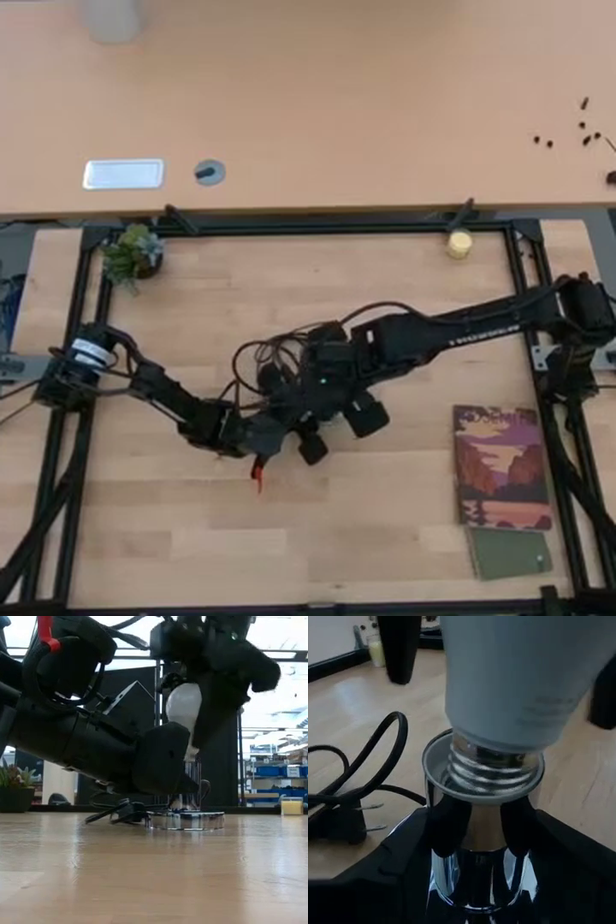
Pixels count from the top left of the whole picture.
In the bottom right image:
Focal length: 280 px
Input: Is moving up or moving down in the wrist cam view what aims the gripper at the chrome lamp socket seen at (475, 873)?
Output: Down
Input: Is moving up or moving down in the wrist cam view what aims the gripper at the two-pronged plug seen at (343, 824)?
Output: Down
Input: Is moving up or moving down in the wrist cam view what aims the gripper at the lightbulb seen at (522, 676)?
Output: Up
Input: Depth estimate for the chrome lamp socket seen at (475, 873), please.
Output: 10.2 centimetres
Input: Moving forward 2.9 centimetres along where it's aimed, does the hand stay short of the two-pronged plug seen at (343, 824)?
Output: Yes
Input: Please say if the two-pronged plug seen at (343, 824) is on the left or right of the tool.
Output: Left
